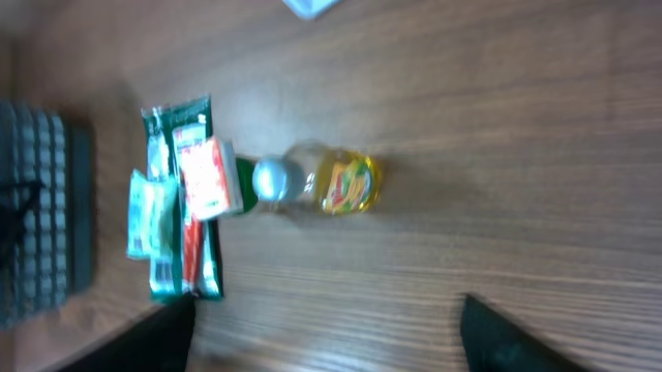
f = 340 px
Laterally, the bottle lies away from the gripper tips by 0.6 cm left.
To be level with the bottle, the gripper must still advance 16.4 cm.
